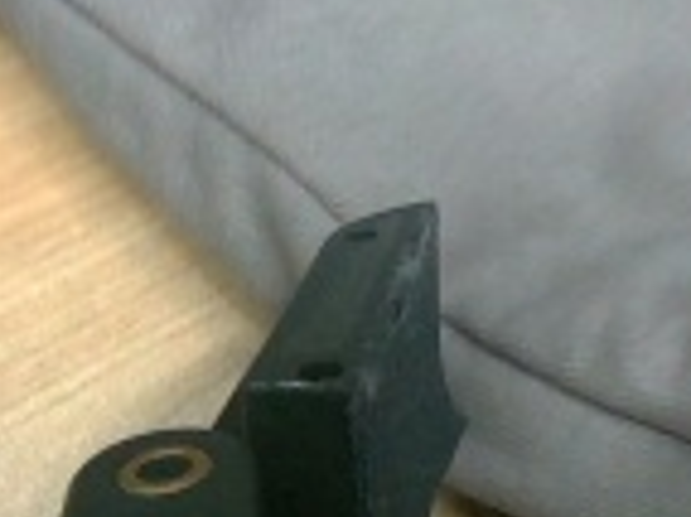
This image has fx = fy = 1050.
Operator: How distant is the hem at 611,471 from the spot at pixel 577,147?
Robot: 4.0 centimetres
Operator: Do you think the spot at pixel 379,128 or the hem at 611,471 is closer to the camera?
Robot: The hem at 611,471
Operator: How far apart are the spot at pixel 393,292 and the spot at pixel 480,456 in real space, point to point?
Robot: 2.3 centimetres
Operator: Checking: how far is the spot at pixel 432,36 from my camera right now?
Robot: 12.8 centimetres
